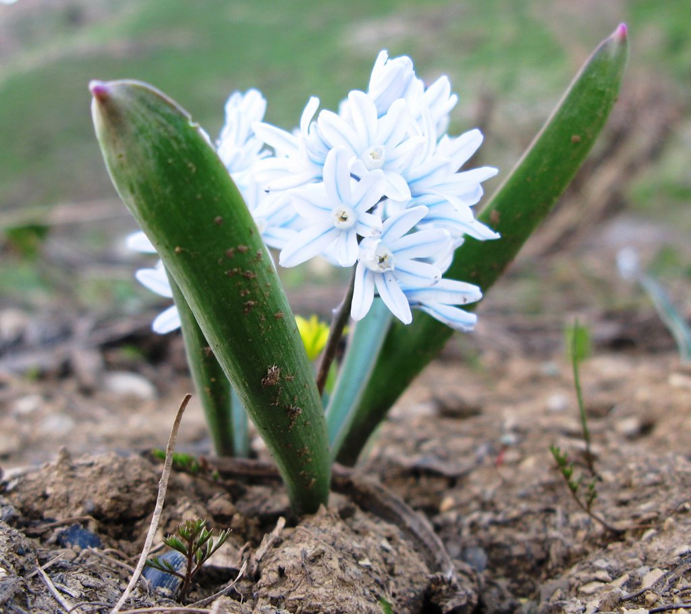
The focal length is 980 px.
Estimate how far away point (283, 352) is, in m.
0.17
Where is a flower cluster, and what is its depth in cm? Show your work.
Pixel: (362, 192)
Opposite edges: (226, 165), (496, 236)
Size in pixels = √((496 − 226)² + (236 − 165)²) = 279 px
Actual size ≈ 4.9 cm
Distance from the camera = focal length × actual size ÷ size in pixels = 980 × 4.9 ÷ 279 = 17.2 cm
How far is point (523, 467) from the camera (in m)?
0.23
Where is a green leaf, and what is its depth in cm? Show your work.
Pixel: (503, 217)
Opposite edges: (341, 460), (627, 45)
Size in pixels = √((627 − 341)² + (460 − 45)²) = 504 px
Actual size ≈ 10.0 cm
Distance from the camera = focal length × actual size ÷ size in pixels = 980 × 10.0 ÷ 504 = 19.4 cm
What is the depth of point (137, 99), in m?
0.15
